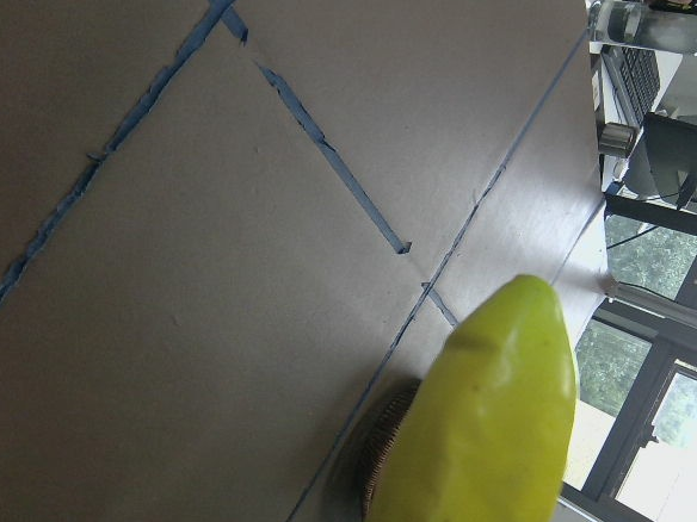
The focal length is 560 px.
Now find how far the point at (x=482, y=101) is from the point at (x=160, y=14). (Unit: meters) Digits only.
0.370
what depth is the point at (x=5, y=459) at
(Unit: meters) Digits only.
0.307
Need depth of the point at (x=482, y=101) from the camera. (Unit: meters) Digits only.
0.572
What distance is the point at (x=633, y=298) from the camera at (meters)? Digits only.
1.283
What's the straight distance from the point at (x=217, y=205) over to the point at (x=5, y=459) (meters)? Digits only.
0.188
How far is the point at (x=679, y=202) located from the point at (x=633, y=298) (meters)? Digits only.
0.257
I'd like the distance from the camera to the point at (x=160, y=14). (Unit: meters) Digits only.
0.289
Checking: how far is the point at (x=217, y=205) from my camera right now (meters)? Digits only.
0.360
